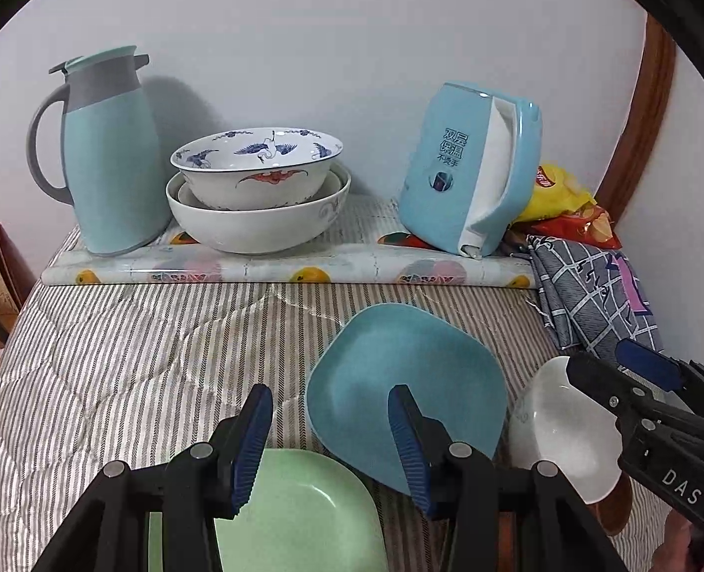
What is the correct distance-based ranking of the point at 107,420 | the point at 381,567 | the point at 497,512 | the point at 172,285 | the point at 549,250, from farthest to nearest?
the point at 549,250 → the point at 172,285 → the point at 107,420 → the point at 381,567 → the point at 497,512

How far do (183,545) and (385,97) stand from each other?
448 mm

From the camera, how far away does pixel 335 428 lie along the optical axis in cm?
19.0

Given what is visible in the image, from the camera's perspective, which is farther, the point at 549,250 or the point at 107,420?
the point at 549,250

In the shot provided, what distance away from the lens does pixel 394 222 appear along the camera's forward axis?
15.69 inches

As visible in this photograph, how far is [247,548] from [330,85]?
0.467 meters

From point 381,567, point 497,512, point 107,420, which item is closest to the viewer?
point 497,512

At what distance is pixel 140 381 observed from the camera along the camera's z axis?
7.61 inches

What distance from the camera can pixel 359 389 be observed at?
218mm

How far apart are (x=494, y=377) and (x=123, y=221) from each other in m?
0.399

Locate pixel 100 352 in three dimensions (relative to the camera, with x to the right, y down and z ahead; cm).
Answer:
(-22.3, 5.4, 19.9)

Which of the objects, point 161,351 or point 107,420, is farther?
point 161,351

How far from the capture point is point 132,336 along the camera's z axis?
21.8 cm

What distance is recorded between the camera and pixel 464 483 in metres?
0.060

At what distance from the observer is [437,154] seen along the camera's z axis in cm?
30.6

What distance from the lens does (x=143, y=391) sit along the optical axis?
187 mm

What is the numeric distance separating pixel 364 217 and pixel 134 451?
363 mm

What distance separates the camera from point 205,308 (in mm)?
255

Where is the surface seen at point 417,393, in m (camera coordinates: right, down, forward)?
(0.052, 0.083, 0.224)

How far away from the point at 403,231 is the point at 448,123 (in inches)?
6.00

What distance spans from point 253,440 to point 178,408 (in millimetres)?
148

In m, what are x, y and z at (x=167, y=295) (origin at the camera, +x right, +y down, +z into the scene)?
(-0.177, 0.006, 0.256)

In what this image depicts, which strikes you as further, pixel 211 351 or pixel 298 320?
pixel 298 320
